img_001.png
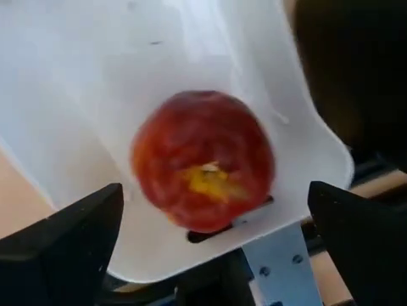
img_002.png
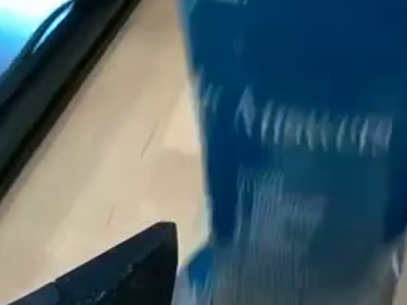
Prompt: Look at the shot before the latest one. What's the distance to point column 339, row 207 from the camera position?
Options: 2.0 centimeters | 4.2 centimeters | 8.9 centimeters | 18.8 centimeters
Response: 8.9 centimeters

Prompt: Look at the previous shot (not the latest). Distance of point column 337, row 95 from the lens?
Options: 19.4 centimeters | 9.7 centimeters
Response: 19.4 centimeters

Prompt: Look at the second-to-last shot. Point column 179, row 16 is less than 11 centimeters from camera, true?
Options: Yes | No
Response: No

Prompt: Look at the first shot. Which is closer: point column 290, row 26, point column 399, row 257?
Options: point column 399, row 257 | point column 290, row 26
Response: point column 399, row 257

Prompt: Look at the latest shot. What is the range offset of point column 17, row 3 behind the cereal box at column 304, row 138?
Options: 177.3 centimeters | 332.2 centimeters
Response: 177.3 centimeters

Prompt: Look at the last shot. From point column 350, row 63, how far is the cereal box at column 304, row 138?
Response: 1.7 centimeters.

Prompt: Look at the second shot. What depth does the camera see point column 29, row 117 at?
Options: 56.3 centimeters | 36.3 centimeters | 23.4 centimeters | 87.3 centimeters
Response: 23.4 centimeters

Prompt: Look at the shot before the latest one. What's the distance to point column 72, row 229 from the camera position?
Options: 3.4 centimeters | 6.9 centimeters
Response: 6.9 centimeters

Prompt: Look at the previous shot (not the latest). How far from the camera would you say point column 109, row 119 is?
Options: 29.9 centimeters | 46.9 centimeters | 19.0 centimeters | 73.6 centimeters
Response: 19.0 centimeters

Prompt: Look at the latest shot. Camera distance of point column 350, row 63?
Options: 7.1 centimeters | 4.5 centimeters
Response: 7.1 centimeters

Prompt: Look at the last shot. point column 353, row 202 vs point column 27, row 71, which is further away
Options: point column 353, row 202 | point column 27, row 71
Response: point column 27, row 71

